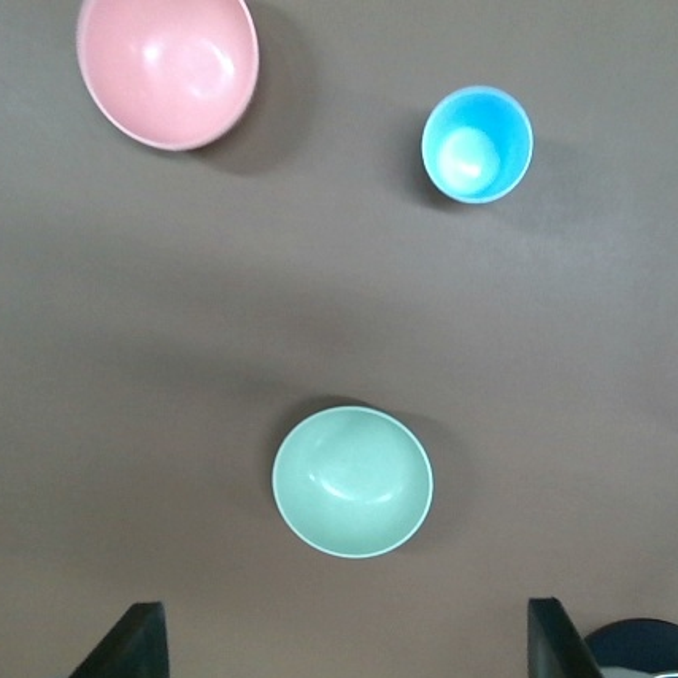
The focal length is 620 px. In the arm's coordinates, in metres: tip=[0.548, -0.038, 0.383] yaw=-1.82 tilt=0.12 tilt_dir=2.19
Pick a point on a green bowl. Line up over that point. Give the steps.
Green bowl: pixel (351, 472)
Spot straight below the gripper: (406, 361)
Gap right in the image ≈ -0.051 m
Gap up in the image ≈ -0.103 m
Image right, in the arm's axes = (cos(yaw), sin(yaw)) = (cos(-1.82), sin(-1.82)) = (-0.247, -0.969)
Image up, in the arm's axes = (-sin(yaw), cos(yaw)) = (0.969, -0.247)
Move = gap right × image right + gap up × image up = -0.051 × (-0.247, -0.969) + (-0.103) × (0.969, -0.247) = (-0.087, 0.075) m
Goal = tip + move = (0.548, -0.038) + (-0.087, 0.075) = (0.461, 0.037) m
Length of the move = √((-0.087)² + 0.075²) = 0.115 m
Lined up to begin with (within 0.02 m)? 0.115 ≥ 0.02, so no
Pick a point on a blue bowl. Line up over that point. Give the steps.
Blue bowl: pixel (478, 135)
Spot straight below the gripper: (406, 361)
Gap right in the image ≈ 0.059 m
Gap up in the image ≈ 0.185 m
Image right, in the arm's axes = (cos(yaw), sin(yaw)) = (cos(-1.82), sin(-1.82)) = (-0.247, -0.969)
Image up, in the arm's axes = (-sin(yaw), cos(yaw)) = (0.969, -0.247)
Move = gap right × image right + gap up × image up = 0.059 × (-0.247, -0.969) + 0.185 × (0.969, -0.247) = (0.165, -0.103) m
Goal = tip + move = (0.548, -0.038) + (0.165, -0.103) = (0.713, -0.141) m
Length of the move = √(0.165² + (-0.103)²) = 0.195 m
Lined up to begin with (within 0.02 m)? 0.195 ≥ 0.02, so no
